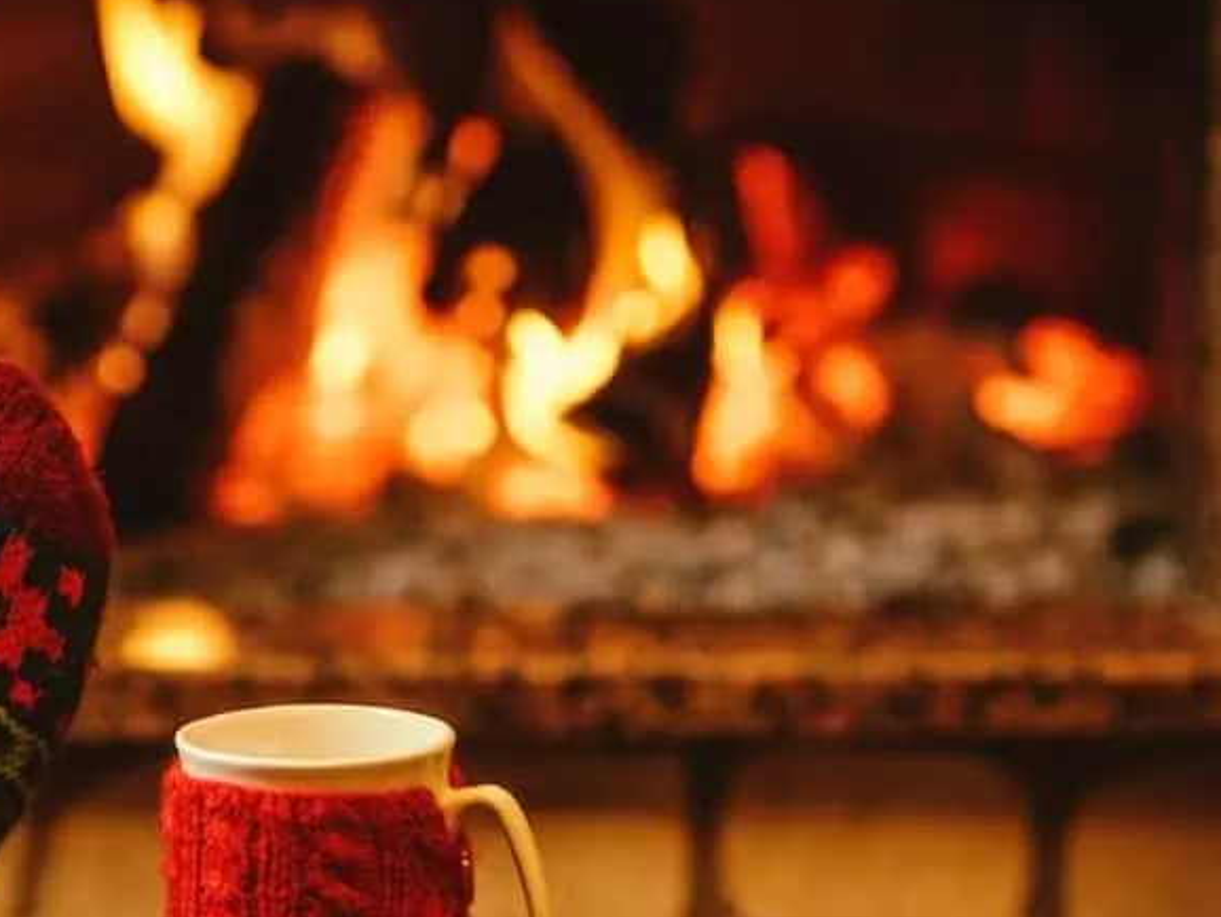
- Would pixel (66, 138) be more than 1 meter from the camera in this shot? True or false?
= true
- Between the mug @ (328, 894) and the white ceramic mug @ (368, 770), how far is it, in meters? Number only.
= 0.034
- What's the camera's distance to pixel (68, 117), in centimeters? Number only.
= 164.2
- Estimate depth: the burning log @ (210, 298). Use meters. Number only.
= 1.574
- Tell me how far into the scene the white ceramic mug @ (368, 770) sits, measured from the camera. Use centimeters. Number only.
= 83.3
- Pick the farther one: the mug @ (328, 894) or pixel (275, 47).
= pixel (275, 47)
